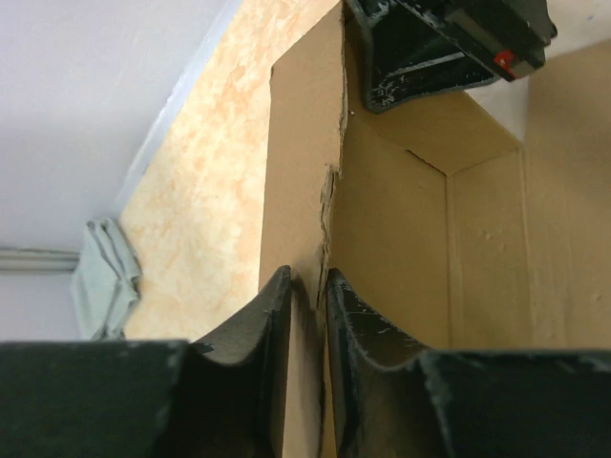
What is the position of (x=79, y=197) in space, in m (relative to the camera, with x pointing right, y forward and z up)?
(-0.415, 0.665, 0.059)

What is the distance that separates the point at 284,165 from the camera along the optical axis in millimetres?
166

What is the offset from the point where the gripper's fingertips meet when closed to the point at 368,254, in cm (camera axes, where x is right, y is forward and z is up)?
(3.2, 6.3, 0.5)

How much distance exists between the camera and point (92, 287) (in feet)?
2.161

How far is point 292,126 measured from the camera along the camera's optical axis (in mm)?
167

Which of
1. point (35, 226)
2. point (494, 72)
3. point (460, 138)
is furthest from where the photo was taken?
point (35, 226)

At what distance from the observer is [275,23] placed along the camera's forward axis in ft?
1.532

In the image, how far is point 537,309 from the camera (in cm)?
23.7

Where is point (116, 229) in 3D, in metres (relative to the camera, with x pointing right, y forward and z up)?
(-0.349, 0.669, 0.000)

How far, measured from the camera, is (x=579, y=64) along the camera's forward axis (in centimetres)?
24.1

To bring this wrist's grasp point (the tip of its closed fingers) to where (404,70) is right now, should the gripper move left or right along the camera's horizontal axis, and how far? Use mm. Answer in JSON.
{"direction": "right", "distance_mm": 45}

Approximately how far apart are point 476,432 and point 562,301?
24.8 cm

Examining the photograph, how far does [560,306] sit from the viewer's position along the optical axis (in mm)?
230

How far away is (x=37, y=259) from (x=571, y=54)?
0.835 meters

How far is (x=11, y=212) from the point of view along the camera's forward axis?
0.619m

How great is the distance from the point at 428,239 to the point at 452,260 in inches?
1.13

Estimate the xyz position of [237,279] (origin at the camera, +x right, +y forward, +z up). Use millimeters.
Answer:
(-92, 467, -62)

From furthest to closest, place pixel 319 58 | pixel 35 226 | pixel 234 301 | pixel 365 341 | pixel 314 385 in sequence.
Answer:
1. pixel 35 226
2. pixel 234 301
3. pixel 319 58
4. pixel 314 385
5. pixel 365 341

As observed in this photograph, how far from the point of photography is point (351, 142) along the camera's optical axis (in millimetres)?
216

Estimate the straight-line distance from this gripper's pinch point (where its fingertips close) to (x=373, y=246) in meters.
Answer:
0.076

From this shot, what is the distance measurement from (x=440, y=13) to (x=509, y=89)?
0.176 m

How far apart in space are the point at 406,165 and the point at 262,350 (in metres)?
0.200

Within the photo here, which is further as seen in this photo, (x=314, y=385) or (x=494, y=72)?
(x=494, y=72)

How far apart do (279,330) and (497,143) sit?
0.218 meters

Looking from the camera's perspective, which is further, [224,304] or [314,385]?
[224,304]

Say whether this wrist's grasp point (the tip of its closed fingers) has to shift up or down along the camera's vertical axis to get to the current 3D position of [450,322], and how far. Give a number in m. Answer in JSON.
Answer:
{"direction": "down", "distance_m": 0.043}

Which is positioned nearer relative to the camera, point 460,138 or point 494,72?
point 494,72
